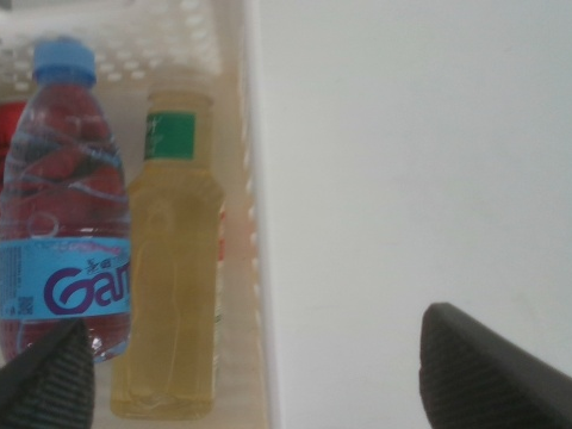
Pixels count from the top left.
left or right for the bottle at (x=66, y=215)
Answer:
left
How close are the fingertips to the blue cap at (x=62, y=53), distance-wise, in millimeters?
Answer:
227
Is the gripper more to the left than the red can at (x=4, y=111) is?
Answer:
no
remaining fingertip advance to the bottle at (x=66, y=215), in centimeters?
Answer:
13.7
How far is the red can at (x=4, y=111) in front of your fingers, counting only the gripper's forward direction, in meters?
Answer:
0.226
